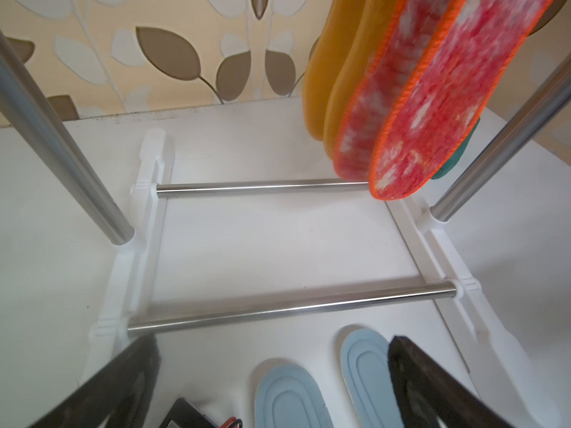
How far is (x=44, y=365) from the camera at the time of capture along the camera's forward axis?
0.694ft

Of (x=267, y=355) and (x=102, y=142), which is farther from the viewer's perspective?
(x=102, y=142)

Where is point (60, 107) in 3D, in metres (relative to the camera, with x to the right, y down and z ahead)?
(-0.415, -0.185, 0.419)

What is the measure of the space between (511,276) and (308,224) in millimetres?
280

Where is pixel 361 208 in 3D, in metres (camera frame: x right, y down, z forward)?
(0.115, -0.008, 0.372)

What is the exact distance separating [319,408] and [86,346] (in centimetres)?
23.1

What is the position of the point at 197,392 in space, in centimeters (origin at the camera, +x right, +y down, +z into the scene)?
(-8.2, 15.4, 21.7)

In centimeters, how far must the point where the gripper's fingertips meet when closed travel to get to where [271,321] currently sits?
17.9

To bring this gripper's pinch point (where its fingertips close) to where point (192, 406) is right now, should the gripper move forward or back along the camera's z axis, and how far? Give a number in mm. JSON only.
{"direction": "forward", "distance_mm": 105}

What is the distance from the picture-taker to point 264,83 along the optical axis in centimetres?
52.8

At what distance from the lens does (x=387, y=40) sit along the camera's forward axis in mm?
144

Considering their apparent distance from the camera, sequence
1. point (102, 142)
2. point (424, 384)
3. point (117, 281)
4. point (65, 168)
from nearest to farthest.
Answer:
point (424, 384) < point (65, 168) < point (117, 281) < point (102, 142)

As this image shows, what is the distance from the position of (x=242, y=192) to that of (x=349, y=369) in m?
0.247

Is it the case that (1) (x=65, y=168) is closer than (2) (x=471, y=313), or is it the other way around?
(1) (x=65, y=168)

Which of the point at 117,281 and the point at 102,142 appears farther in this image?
the point at 102,142

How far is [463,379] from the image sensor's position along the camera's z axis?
25.7 centimetres

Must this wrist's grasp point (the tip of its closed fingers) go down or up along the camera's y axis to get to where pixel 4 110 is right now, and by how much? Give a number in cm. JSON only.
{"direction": "up", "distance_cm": 10.4}

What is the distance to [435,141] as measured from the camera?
0.202 metres

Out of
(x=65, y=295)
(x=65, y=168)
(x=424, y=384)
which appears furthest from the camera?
(x=65, y=295)

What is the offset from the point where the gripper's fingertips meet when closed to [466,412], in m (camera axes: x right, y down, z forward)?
(0.049, -0.004, -0.034)

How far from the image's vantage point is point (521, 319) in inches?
11.97

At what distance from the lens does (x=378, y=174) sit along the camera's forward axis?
0.202 m

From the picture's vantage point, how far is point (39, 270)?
0.847ft

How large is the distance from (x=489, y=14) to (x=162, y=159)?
0.349 meters

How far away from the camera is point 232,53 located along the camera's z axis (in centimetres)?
46.3

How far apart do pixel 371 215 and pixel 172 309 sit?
0.292m

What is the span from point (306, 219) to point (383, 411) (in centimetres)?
21.3
